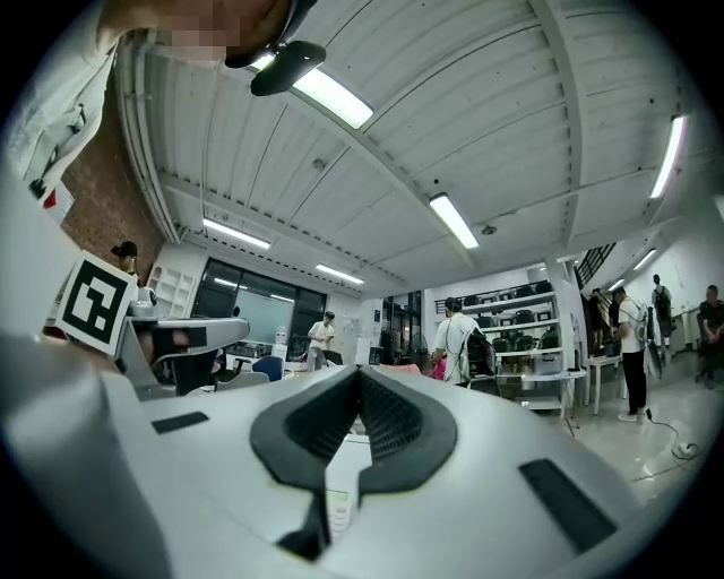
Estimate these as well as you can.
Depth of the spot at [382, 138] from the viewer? 4.4 feet
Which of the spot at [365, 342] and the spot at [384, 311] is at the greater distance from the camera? the spot at [384, 311]
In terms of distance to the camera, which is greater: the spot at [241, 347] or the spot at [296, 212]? the spot at [241, 347]
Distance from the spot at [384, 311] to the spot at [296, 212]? 14.6 feet
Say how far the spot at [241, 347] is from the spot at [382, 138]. 16.0 feet
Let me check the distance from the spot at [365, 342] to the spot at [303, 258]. 10.1 feet
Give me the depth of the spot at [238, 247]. 11.6 feet
